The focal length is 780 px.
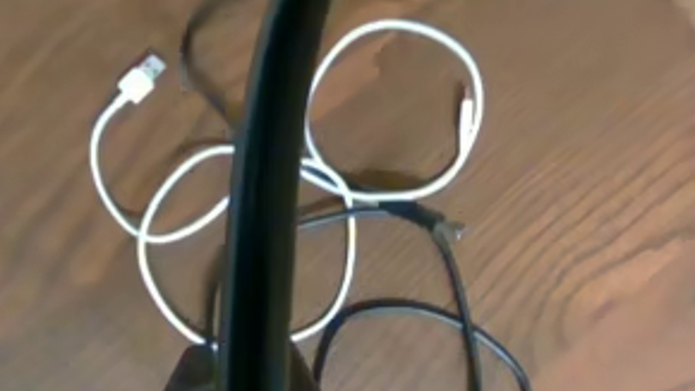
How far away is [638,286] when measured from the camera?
472 mm

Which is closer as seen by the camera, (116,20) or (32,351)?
(32,351)

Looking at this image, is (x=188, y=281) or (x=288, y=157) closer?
(x=288, y=157)

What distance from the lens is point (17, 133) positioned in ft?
1.277

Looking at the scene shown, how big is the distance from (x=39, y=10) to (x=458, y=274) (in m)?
0.271

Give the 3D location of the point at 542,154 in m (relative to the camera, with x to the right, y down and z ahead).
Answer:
(0.108, -0.024, 0.467)

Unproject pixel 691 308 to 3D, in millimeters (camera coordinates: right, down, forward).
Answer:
(189, 62, 479)

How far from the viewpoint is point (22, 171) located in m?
0.388

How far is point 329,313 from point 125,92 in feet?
0.527

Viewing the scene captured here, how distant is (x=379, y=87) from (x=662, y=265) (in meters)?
0.189

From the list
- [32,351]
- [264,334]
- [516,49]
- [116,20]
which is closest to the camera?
[264,334]

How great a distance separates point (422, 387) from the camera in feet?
1.419

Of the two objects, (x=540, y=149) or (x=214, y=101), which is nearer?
(x=214, y=101)

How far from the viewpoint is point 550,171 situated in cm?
46.7

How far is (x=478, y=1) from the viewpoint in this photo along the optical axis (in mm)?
469

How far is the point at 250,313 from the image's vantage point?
0.238ft

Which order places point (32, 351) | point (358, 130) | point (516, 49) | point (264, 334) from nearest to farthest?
point (264, 334), point (32, 351), point (358, 130), point (516, 49)

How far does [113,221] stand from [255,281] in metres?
0.345

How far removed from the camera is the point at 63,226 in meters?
0.391

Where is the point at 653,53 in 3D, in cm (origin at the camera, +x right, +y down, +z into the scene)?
(17.9, -8.6, 49.4)

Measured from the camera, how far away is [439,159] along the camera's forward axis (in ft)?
1.477

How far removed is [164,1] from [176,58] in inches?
1.34
